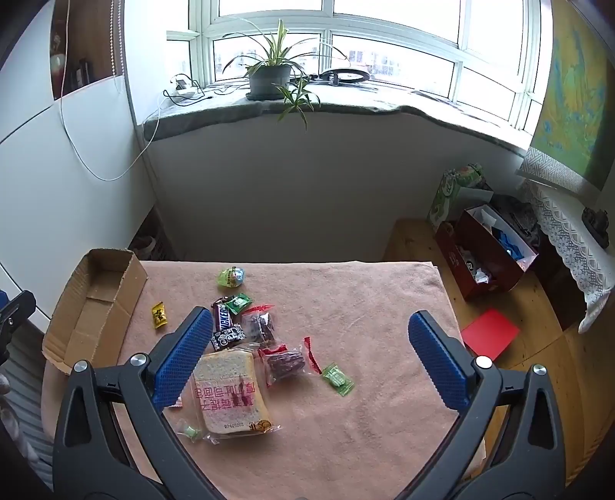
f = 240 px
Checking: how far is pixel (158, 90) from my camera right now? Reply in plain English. Somewhere near 633 millimetres.
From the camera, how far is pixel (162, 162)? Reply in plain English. I'd say 674 millimetres.
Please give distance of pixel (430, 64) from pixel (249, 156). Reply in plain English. About 1331 millimetres, straight-line.
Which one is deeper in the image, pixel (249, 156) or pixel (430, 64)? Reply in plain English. Pixel (430, 64) is more distant.
